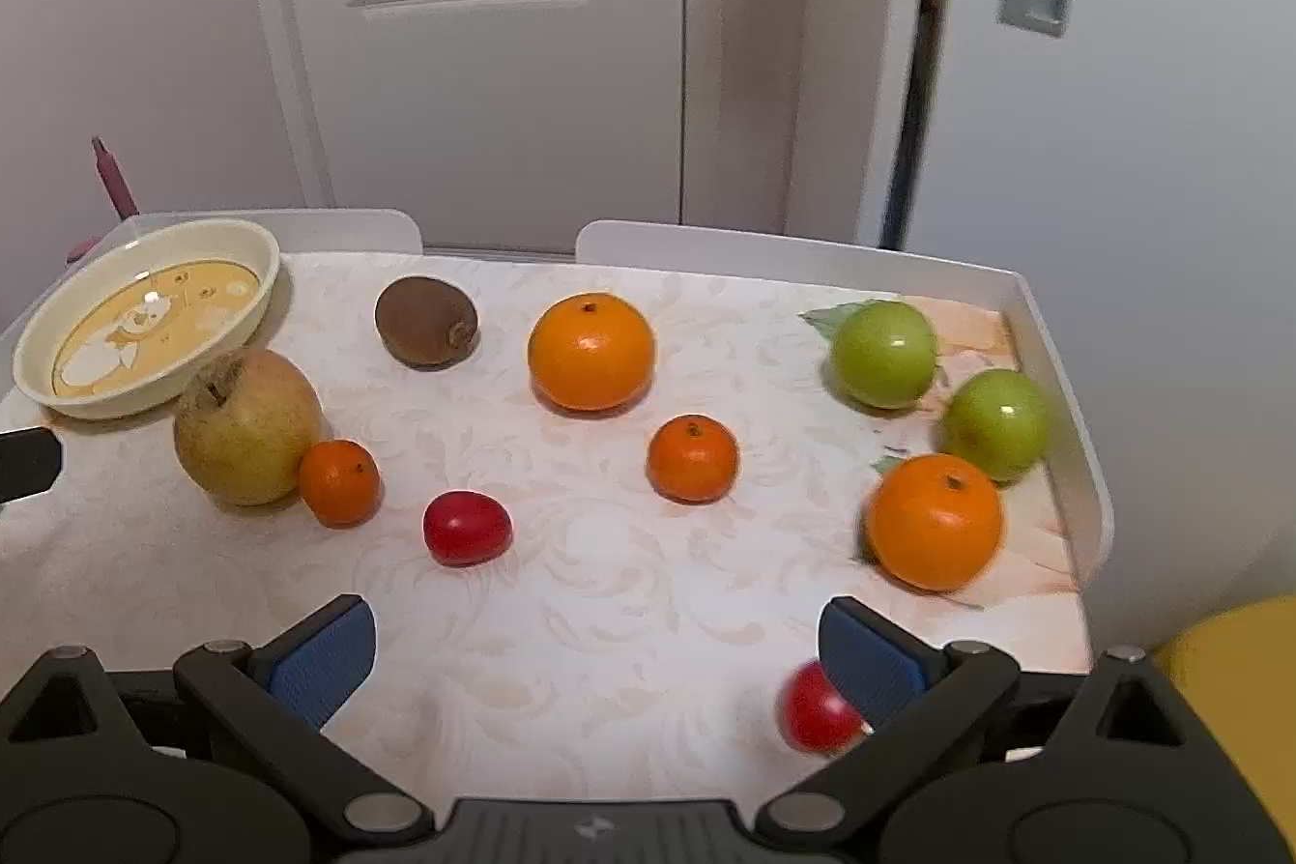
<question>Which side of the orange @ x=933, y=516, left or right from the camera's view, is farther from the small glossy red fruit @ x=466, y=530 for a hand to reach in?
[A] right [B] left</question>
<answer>A</answer>
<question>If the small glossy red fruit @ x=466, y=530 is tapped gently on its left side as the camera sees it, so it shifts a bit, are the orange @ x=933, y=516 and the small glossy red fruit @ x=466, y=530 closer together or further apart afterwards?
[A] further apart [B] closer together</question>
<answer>B</answer>
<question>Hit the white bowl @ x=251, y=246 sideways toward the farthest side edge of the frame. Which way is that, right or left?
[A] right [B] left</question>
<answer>A</answer>
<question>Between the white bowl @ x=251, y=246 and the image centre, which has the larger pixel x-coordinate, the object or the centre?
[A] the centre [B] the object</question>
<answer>A</answer>
